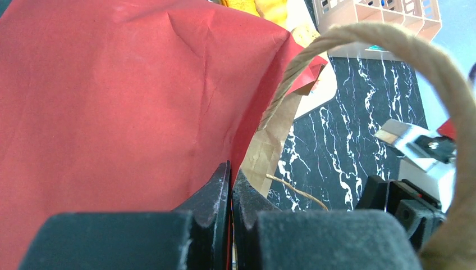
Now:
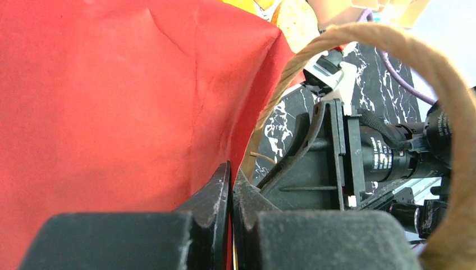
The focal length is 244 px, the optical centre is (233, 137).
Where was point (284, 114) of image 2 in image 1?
[292, 137]
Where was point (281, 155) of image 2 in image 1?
[289, 178]
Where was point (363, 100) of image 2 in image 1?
[372, 125]
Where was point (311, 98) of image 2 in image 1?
[319, 122]
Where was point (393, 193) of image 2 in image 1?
hidden
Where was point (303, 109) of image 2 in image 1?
[312, 133]
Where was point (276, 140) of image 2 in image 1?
[284, 162]
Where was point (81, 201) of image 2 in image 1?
hidden
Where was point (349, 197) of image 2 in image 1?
hidden
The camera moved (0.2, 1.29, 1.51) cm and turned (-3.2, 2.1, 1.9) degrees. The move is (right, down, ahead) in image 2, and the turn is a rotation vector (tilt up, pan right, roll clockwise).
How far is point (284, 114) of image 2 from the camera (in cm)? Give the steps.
Same point in image 1: (292, 137)
Lens distortion: small
Without the rotation = (292, 137) rotated by (3.2, -2.1, -1.9) degrees = (282, 122)
Disparity in y = 122 - 114 = 8 px, too small to triangulate
Depth ~ 43.4 cm
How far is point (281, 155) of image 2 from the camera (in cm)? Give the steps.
Same point in image 1: (289, 178)
Lens distortion: small
Without the rotation = (289, 178) rotated by (3.2, -2.1, -1.9) degrees = (280, 162)
Disparity in y = 162 - 155 = 7 px, too small to triangulate
Depth ~ 42.4 cm
